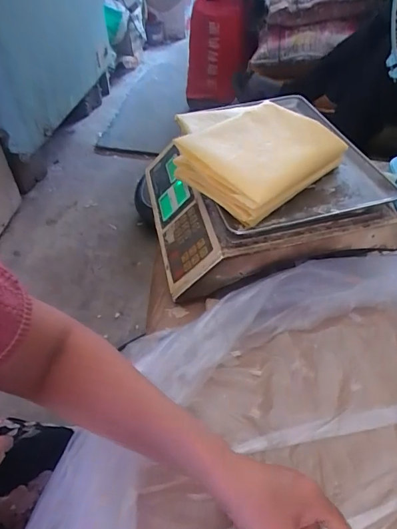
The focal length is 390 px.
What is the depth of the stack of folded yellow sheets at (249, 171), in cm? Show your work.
Edge pixels: (174, 173), (347, 146)
Actual size ≈ 24.2 cm
Size in pixels = √((347 − 174)² + (173 − 146)²) = 175 px
Distance from the camera = focal length × actual size ÷ size in pixels = 390 × 24.2 ÷ 175 = 53.9 cm
